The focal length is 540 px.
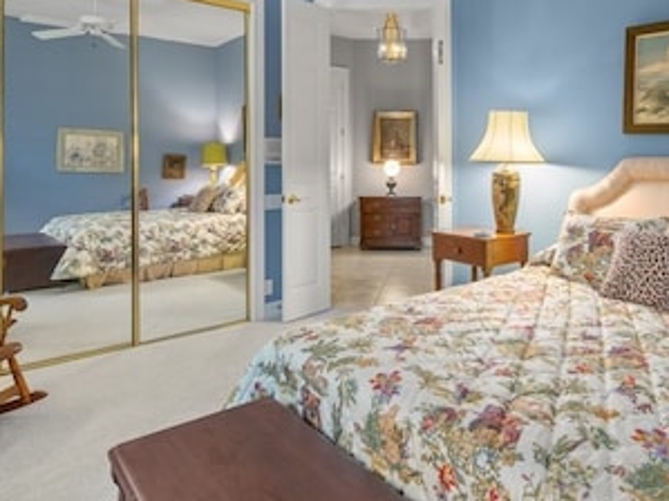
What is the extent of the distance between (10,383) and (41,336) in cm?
39

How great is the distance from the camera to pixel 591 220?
275 centimetres

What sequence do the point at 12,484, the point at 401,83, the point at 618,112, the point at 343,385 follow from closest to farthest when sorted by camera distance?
the point at 343,385 < the point at 12,484 < the point at 618,112 < the point at 401,83

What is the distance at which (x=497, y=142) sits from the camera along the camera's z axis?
11.5ft

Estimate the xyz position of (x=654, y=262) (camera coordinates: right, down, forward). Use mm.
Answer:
(1438, 55, 2237)

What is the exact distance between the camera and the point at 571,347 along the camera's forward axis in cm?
182

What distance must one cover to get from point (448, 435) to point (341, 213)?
6413mm

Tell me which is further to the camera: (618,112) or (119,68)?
(119,68)

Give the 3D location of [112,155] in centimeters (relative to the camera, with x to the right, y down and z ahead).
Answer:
(-141, -67, 386)

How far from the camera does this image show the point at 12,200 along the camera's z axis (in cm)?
357

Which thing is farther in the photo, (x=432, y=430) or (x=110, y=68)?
(x=110, y=68)

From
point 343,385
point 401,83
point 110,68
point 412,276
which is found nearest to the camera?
point 343,385

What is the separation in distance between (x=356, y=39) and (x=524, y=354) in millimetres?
6498

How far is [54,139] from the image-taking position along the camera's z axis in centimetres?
366

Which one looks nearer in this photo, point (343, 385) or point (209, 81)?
point (343, 385)

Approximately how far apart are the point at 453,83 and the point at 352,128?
346cm

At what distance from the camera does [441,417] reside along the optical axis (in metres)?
1.45

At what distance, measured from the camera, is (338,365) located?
1.81 metres

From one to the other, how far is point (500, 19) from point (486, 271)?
74.9 inches

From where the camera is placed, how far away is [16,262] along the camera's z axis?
3.68 m

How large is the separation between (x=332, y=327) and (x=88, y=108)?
2571 millimetres

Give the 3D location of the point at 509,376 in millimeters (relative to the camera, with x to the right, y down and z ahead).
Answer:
(533, 364, 1606)

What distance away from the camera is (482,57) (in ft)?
12.9
